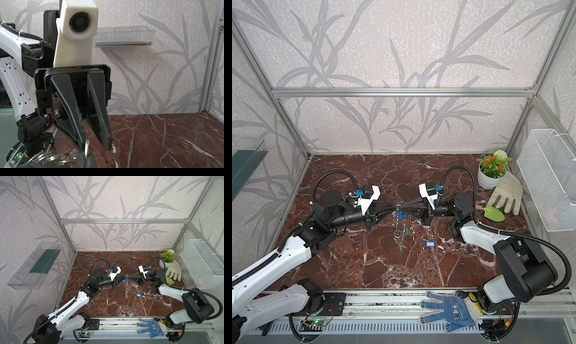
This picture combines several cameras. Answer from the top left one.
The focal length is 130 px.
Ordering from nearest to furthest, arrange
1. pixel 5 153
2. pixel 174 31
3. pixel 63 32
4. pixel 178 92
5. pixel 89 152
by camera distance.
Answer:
1. pixel 89 152
2. pixel 63 32
3. pixel 5 153
4. pixel 174 31
5. pixel 178 92

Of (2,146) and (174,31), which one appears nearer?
(2,146)

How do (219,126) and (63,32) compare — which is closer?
(63,32)

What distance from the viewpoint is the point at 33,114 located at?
1.312 ft

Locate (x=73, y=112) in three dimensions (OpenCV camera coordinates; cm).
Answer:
(-3.6, 2.4, 12.0)

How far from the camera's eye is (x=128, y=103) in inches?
31.14

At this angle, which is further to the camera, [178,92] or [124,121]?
[178,92]

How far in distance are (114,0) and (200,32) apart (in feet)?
1.383

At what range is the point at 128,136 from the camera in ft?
1.851

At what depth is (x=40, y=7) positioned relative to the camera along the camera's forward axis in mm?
592

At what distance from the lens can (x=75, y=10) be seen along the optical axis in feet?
0.382

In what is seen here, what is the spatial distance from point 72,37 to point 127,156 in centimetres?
44.2

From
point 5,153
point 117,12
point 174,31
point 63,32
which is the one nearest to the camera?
point 63,32

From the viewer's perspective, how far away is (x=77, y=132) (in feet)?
0.366

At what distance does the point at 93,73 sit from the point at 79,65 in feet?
0.093

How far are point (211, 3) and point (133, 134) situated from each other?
0.628m

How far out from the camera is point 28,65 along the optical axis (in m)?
0.244

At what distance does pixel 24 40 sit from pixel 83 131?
29.5 cm

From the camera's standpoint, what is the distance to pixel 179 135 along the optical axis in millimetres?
590

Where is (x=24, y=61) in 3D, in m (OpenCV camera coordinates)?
(-0.182, -0.044, 0.249)

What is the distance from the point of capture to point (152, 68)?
2.449 feet

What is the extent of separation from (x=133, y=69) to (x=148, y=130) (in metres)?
0.286

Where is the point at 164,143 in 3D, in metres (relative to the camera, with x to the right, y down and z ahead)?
(0.181, 0.201, 0.541)
